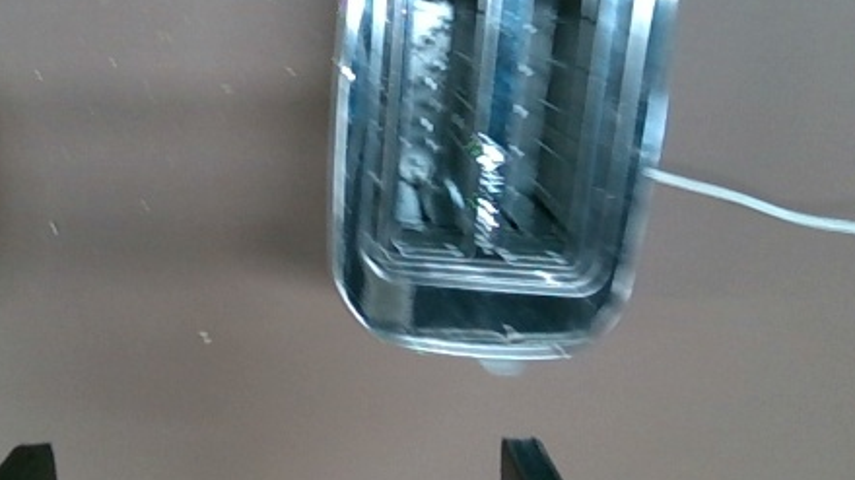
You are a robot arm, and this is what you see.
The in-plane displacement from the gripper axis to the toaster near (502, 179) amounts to 97 mm to the right and 36 mm up.
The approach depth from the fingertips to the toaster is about 206 mm.
